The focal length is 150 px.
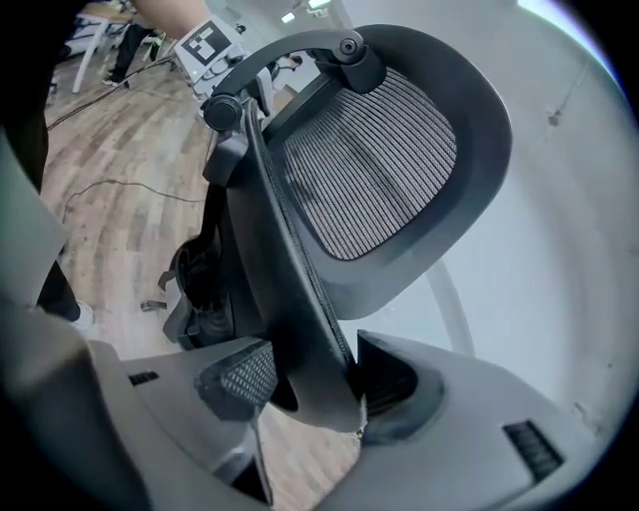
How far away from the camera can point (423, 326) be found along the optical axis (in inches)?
39.82

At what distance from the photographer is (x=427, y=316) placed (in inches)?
39.91

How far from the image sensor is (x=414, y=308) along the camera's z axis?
3.534ft

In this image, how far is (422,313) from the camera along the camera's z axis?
3.406 feet

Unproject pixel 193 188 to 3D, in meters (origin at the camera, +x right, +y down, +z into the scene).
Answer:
(-1.111, -0.598, 1.036)

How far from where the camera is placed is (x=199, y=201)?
3.439ft

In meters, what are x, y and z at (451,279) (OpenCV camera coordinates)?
(1.010, 0.185, 0.921)

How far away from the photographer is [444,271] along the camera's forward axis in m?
0.97

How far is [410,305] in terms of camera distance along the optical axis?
109.7 cm

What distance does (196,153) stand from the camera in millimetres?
1161

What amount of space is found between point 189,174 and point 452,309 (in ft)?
8.38

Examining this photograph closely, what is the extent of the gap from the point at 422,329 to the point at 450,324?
23.6cm
